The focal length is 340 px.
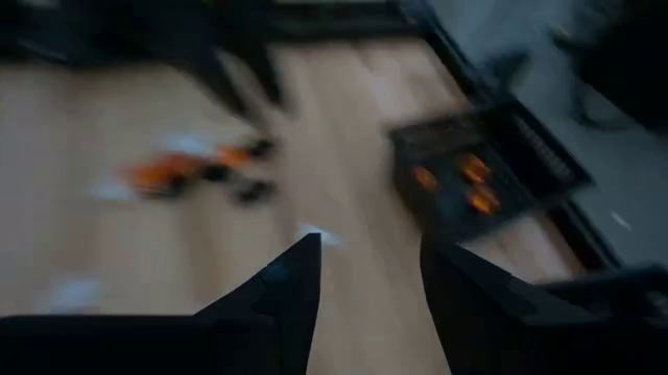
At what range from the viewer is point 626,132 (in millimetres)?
1756

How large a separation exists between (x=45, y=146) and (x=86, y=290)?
13.4 centimetres

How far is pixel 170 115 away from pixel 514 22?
2513 mm

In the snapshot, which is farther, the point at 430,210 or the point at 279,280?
the point at 430,210

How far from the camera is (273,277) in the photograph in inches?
2.88

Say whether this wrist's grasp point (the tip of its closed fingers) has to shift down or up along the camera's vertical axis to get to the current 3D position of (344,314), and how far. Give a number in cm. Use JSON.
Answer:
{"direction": "down", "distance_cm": 7.2}

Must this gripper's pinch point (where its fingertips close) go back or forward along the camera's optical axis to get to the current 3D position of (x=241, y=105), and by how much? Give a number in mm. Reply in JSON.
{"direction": "forward", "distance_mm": 21}

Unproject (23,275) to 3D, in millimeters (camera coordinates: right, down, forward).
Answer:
(-207, 58, 221)

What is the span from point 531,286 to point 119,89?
368 millimetres

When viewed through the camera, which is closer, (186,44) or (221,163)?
(186,44)

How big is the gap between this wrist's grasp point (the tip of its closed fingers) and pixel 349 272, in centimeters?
15.8

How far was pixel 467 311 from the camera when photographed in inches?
2.92

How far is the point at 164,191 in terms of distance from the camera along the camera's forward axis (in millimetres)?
268

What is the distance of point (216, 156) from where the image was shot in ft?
0.96

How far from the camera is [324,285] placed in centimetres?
25.1

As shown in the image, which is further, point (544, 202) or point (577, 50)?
point (577, 50)

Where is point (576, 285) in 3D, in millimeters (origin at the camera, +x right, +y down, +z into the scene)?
(170, 69, 238)

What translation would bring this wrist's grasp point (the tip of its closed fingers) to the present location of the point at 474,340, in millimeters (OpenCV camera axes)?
(19, 14, -38)

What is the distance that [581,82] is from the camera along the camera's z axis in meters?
1.94

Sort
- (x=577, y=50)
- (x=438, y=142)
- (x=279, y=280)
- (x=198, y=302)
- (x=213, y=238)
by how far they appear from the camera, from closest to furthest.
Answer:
(x=279, y=280)
(x=198, y=302)
(x=213, y=238)
(x=438, y=142)
(x=577, y=50)

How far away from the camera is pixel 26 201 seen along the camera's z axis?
0.809ft

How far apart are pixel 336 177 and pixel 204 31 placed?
7.74 inches

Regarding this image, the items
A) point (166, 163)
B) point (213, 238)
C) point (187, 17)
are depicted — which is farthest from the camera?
point (166, 163)

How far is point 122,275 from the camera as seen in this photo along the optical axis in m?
0.23

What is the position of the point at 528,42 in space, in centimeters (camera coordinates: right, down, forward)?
(119.1, -91.4, 209.0)

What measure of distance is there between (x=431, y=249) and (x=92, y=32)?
38.8 centimetres

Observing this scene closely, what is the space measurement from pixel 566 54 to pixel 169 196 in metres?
2.53
